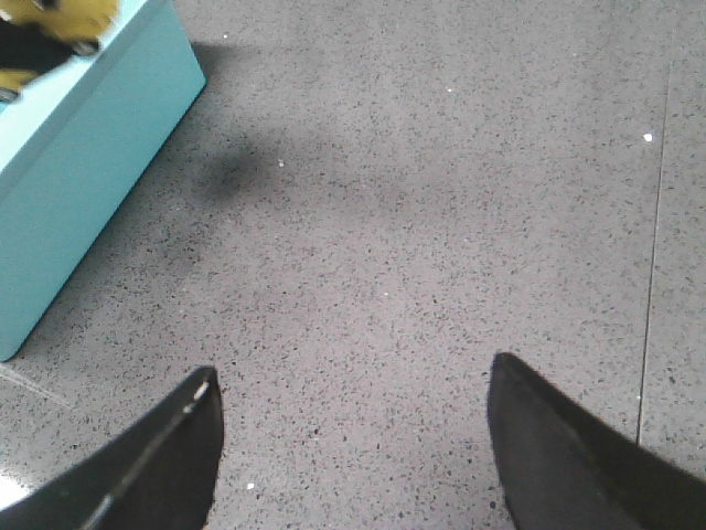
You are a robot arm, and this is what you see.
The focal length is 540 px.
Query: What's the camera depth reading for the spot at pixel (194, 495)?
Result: ~3.7 in
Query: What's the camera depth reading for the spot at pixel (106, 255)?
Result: ~17.1 in
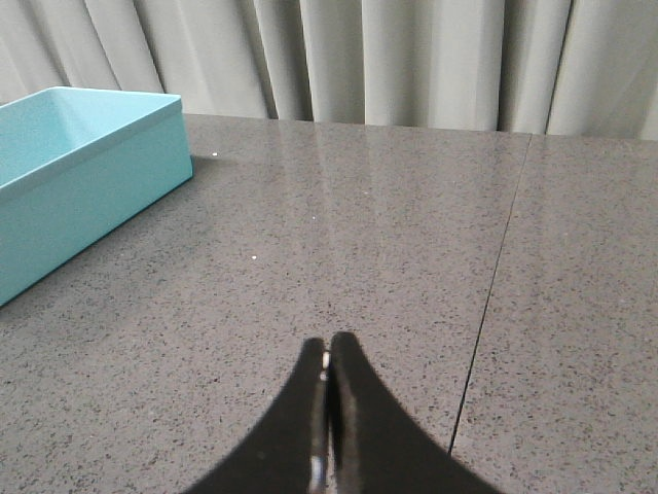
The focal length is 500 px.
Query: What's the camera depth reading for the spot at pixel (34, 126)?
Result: ~27.1 in
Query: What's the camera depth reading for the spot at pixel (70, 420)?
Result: ~13.7 in
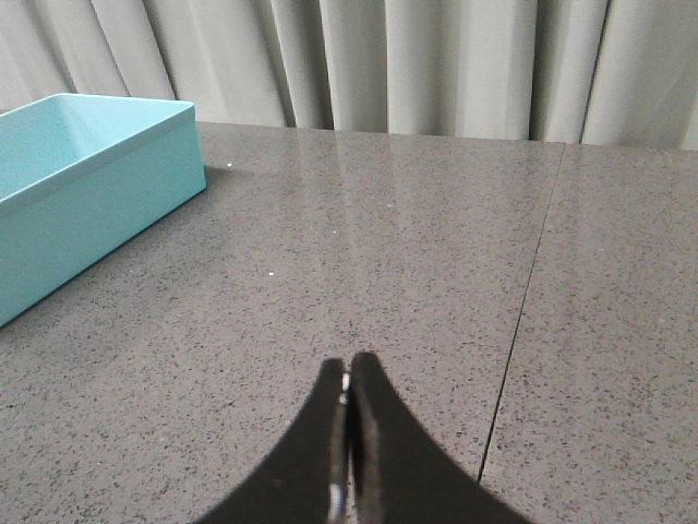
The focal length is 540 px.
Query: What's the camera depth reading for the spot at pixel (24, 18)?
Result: ~35.4 in
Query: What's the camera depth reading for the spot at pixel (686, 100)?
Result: ~23.9 in
